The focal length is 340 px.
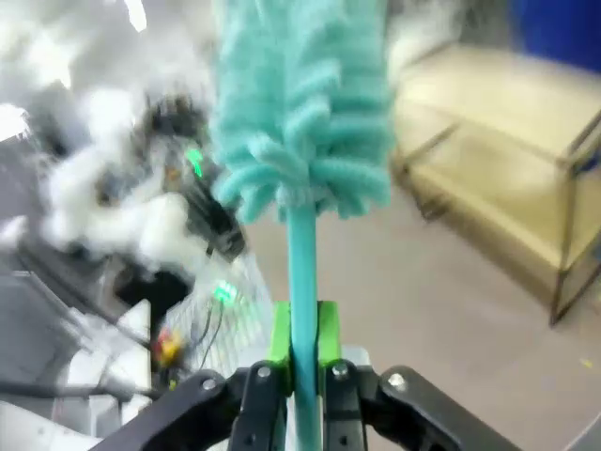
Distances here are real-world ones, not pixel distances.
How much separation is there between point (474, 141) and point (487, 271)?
26.8 centimetres

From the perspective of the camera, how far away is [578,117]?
0.286 metres

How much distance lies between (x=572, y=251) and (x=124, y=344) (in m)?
1.294

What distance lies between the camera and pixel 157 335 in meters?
1.094

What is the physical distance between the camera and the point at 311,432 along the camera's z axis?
0.415 ft

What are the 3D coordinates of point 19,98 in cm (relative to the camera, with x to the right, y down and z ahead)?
(-318.7, -153.4, 267.5)

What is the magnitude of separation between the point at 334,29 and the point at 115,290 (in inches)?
105.68

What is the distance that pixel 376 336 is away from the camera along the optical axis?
62.9cm

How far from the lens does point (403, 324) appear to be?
0.618 m

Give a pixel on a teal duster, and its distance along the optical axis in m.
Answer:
[300,113], 0.117 m

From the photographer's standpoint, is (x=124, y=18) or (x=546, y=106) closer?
(x=546, y=106)

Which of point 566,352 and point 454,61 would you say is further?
point 454,61

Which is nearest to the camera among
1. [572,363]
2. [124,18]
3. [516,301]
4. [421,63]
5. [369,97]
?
[369,97]

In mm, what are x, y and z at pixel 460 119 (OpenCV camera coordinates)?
(214, -151, 401)

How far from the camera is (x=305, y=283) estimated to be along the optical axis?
0.424 feet

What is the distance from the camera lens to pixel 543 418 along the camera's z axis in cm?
36.0

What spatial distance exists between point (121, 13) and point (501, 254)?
404.8cm

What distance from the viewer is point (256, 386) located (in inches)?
3.90

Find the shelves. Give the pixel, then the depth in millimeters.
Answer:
(507, 179), 512 millimeters
